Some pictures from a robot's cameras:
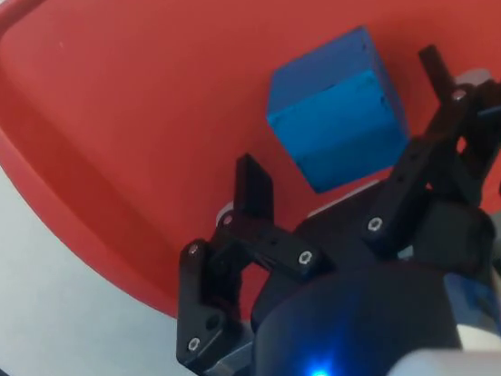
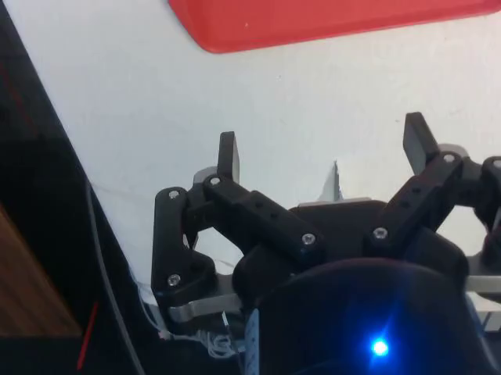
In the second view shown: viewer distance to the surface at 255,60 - 58.3 cm
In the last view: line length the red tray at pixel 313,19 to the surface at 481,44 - 19.9 cm
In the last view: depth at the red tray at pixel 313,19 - 54.4 cm
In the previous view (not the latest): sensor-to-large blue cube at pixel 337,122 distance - 22.5 cm
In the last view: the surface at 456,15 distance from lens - 53.4 cm
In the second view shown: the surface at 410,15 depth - 53.5 cm
